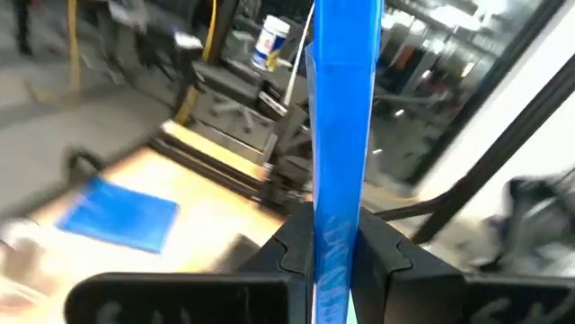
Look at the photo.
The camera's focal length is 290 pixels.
The spot at pixel (x=157, y=67) and the spot at pixel (x=433, y=307): distance, in mm? Digits only.
3511
Depth check: which is nearer the camera, the spot at pixel (x=433, y=307) or the spot at pixel (x=381, y=298)?
spot at pixel (x=433, y=307)
Find the distance between the spot at pixel (x=318, y=231) and the camera. Give it in mm. Digits only.
82
